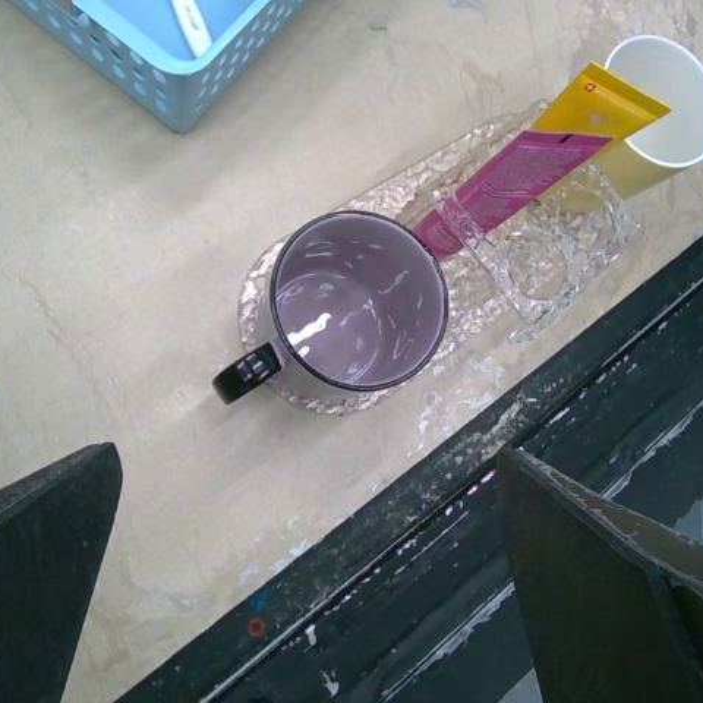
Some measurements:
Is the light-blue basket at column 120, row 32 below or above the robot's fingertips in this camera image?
above

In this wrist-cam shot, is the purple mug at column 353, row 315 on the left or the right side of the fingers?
right

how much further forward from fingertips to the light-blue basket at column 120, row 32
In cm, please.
23.4

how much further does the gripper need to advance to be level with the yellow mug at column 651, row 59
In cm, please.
29.5

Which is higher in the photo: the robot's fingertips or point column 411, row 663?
the robot's fingertips

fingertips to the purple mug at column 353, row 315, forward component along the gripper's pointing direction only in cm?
19.3

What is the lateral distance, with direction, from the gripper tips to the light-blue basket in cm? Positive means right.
-9.7

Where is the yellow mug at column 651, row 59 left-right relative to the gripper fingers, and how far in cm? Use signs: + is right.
19.2

